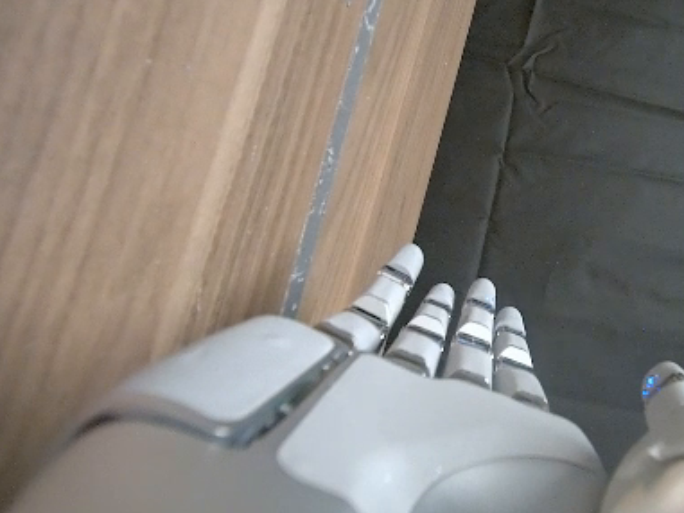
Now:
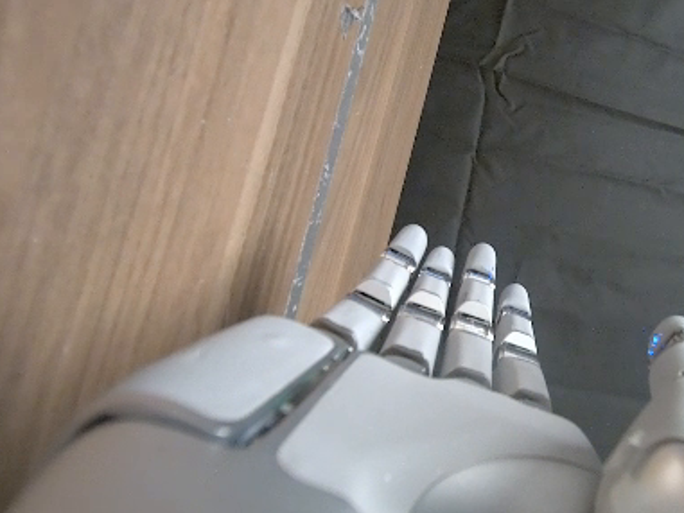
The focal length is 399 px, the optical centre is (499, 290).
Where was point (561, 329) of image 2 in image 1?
[594, 338]
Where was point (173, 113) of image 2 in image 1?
[97, 41]
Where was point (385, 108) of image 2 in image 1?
[403, 99]
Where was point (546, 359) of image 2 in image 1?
[579, 374]
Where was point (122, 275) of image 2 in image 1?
[24, 239]
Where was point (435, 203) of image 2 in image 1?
[461, 207]
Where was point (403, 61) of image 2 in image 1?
[423, 51]
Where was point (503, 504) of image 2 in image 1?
moved
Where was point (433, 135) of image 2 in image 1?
[459, 136]
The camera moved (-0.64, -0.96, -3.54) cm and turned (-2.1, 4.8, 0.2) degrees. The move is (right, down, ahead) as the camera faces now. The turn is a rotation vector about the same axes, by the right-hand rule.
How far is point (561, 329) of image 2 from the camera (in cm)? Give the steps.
In image 1: (594, 338)
Lens distortion: small
Corrected for the turn = (594, 338) rotated by (2.1, -4.8, -0.2) degrees = (559, 322)
Disparity in y = 322 - 329 = -7 px, too small to triangulate
Depth ≈ 57.3 cm
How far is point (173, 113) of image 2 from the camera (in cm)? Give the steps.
In image 1: (97, 41)
Lens distortion: small, but non-square pixels can throw off triangulation
Depth ≈ 12.3 cm
